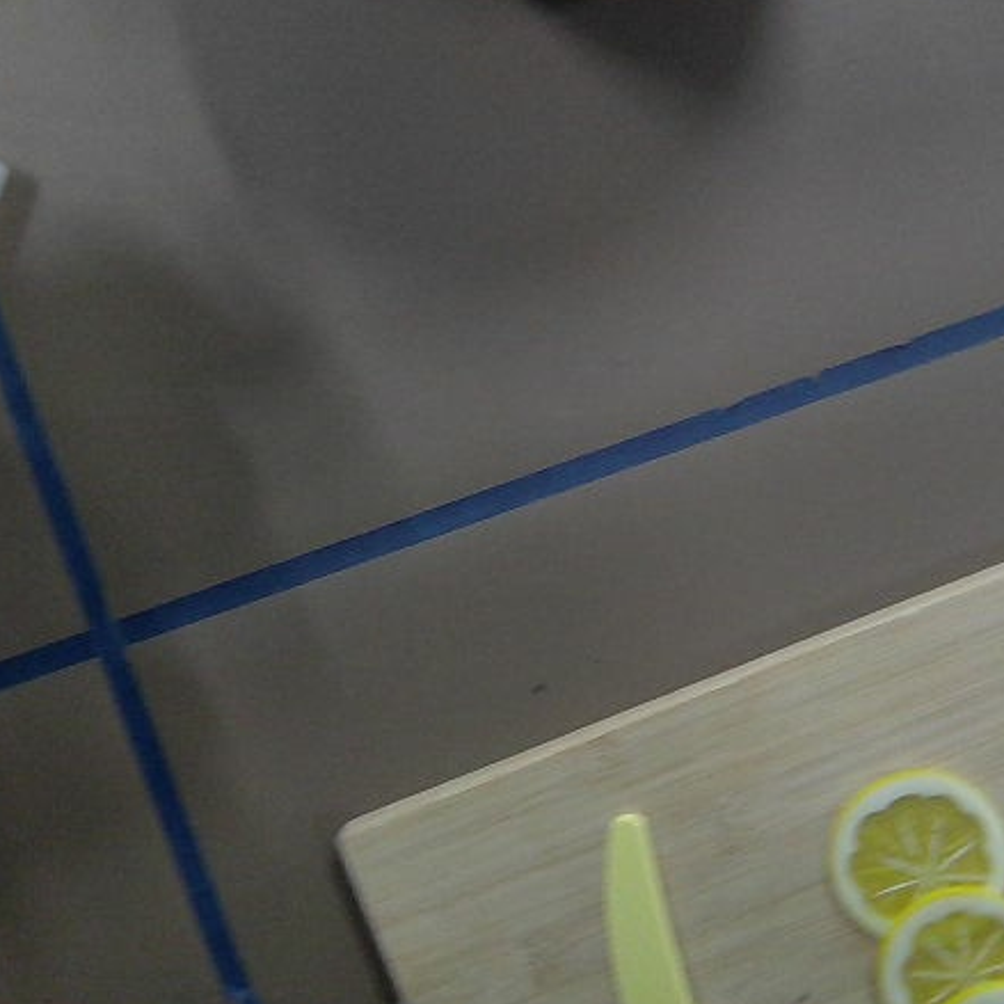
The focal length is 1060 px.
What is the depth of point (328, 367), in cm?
37.3
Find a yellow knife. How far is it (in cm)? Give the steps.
Location: (650, 977)
Edges: (608, 935), (668, 920)
Size in pixels = √((668 − 608)² + (935 − 920)²) = 62 px
Physical size ≈ 2.0 cm
Depth = focal length × physical size ÷ size in pixels = 1060 × 2.0 ÷ 62 = 34.2 cm
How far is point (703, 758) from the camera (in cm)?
35.1
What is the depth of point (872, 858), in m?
0.346
